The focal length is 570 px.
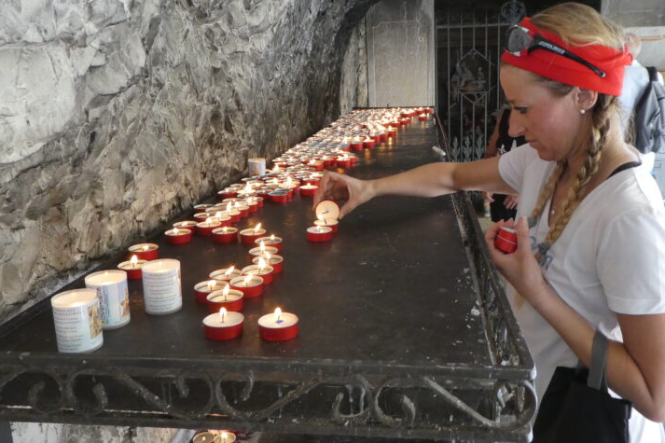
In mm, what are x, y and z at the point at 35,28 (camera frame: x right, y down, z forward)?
(-632, -412, 1238)

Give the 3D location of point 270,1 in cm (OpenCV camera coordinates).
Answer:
(-38, -135, 353)

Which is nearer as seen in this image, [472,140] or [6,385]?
[6,385]

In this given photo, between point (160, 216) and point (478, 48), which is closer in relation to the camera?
point (160, 216)

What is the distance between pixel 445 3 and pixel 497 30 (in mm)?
1003

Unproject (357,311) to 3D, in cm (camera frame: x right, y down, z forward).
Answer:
(6, 22, 144)

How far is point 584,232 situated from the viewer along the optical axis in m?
1.26

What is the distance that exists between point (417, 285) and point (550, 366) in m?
0.39

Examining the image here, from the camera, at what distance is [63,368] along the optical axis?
45.9 inches

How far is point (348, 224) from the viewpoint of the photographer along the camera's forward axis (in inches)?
87.0

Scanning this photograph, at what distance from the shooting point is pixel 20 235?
4.98ft

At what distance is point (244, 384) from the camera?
1.17m

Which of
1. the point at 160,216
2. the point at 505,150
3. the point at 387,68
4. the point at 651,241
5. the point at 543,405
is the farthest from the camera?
the point at 387,68

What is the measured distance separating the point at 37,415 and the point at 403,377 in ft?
2.47

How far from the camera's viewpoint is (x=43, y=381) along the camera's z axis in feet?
3.96

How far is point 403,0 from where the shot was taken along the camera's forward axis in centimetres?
882

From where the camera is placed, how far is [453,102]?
1018 cm

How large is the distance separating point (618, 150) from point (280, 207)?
1.53m

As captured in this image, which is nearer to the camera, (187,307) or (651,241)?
(651,241)

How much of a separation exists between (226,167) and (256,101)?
79 centimetres

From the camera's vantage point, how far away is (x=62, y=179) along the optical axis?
1.64m

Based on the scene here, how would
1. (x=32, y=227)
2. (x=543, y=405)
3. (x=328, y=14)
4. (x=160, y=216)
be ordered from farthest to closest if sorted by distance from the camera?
(x=328, y=14) → (x=160, y=216) → (x=32, y=227) → (x=543, y=405)

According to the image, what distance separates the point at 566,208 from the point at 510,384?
47 centimetres
